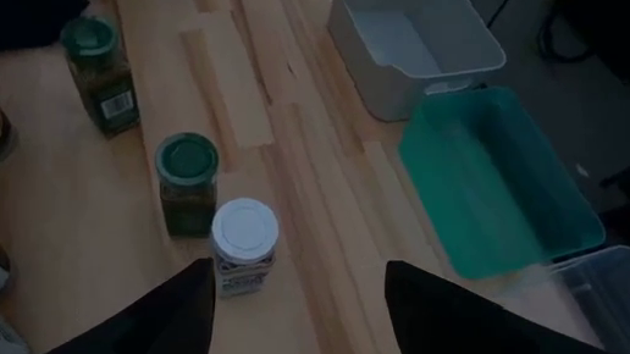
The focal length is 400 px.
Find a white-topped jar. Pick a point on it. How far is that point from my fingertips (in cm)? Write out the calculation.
Where the fingertips would meet: at (306, 274), depth ≈ 10.9 cm
White-topped jar: at (246, 228), depth ≈ 26.6 cm
Ahead = object depth - fingertip depth = 26.6 - 10.9 = 15.7 cm
Right of the fingertips ≈ -2.5 cm
Down from the fingertips ≈ -0.4 cm
Straight-line distance = sqrt(ahead^2 + right^2 + down^2) = sqrt(15.7^2 + (-2.5)^2 + (-0.4)^2) = 15.9 cm
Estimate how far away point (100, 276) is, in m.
0.341
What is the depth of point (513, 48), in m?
1.920
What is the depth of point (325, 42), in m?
0.512
